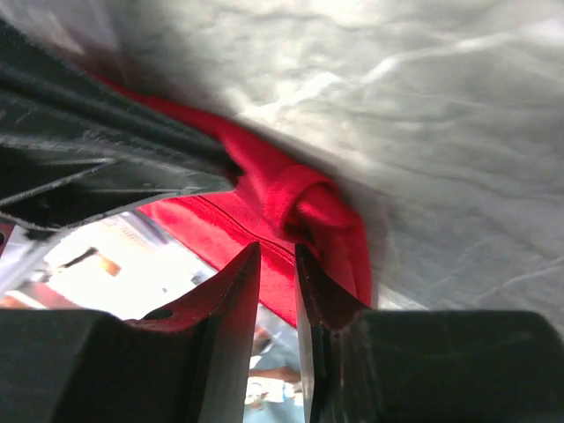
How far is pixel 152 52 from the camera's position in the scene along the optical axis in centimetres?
10.8

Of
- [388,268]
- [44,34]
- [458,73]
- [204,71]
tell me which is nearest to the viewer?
[458,73]

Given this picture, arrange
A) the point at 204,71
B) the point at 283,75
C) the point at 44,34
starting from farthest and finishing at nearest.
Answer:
the point at 44,34 > the point at 204,71 > the point at 283,75

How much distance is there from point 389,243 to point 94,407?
8.5 centimetres

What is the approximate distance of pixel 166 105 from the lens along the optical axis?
0.411 ft

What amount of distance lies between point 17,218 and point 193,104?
2.93 inches

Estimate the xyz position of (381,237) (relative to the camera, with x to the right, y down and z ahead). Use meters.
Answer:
(0.028, 0.008, 0.103)

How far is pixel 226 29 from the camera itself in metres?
0.08

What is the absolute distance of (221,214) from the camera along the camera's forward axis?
18.3cm

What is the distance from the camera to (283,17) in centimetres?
6.3

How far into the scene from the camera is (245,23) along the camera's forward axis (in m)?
0.07

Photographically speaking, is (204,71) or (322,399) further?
(204,71)

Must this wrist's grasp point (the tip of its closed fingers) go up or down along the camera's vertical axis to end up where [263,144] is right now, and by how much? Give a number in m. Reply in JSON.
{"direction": "up", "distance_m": 0.037}

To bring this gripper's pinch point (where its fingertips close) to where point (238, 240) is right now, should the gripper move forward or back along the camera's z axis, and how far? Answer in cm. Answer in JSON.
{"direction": "forward", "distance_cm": 4.2}

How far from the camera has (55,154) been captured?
0.345 ft

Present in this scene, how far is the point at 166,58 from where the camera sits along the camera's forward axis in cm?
10.5

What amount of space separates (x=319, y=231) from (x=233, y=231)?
3.72 inches

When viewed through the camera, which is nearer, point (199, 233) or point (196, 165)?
point (196, 165)

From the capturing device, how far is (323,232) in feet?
0.34

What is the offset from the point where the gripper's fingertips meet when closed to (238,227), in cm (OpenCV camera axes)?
(-2.1, -0.9, 3.3)

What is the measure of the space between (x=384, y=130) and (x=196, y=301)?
0.06m

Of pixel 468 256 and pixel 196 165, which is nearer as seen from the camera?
pixel 468 256

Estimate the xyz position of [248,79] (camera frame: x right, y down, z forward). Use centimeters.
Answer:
(-1.0, -3.2, 8.6)

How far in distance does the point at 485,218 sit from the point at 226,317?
6.0cm

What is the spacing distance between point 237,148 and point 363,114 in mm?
46

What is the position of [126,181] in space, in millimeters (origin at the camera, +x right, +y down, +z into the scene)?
(-55, -10, 118)

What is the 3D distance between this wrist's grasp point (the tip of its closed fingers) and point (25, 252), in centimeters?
48.6
